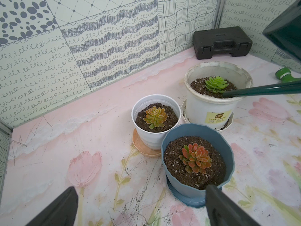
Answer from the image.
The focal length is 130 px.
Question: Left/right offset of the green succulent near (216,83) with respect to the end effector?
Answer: Right by 21.1 cm

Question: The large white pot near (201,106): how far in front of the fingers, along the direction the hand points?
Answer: 27.4 cm

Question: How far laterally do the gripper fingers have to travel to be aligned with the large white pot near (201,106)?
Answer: Right by 16.2 cm

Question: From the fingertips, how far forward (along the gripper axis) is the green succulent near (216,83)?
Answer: 31.5 cm

